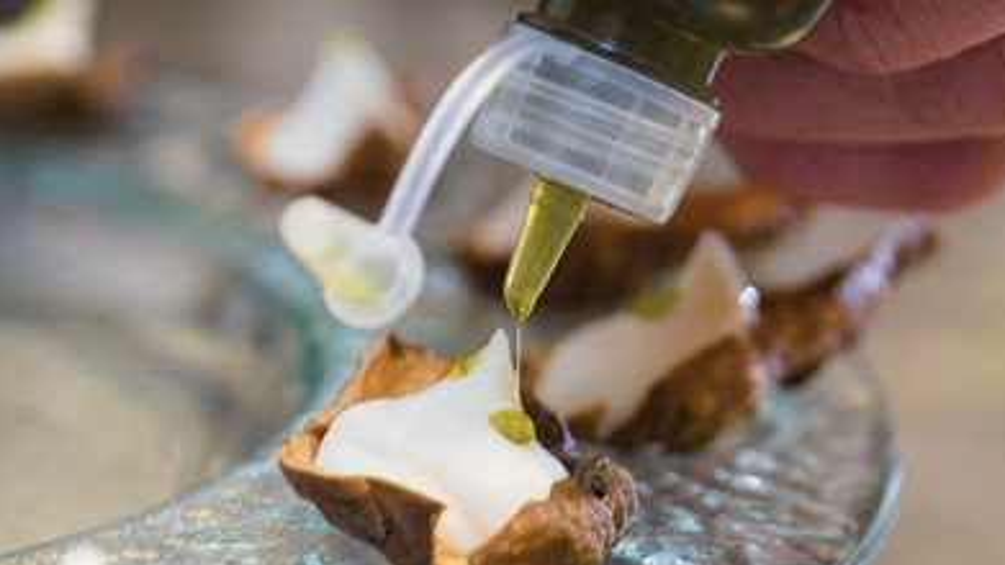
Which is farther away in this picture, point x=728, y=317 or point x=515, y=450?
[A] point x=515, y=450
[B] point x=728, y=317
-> B
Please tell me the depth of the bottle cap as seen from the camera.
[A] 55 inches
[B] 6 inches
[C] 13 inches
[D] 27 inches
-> C
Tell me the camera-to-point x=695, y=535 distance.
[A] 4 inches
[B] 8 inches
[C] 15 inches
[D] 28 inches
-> C
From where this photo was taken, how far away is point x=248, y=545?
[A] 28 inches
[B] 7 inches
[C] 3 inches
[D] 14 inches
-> D
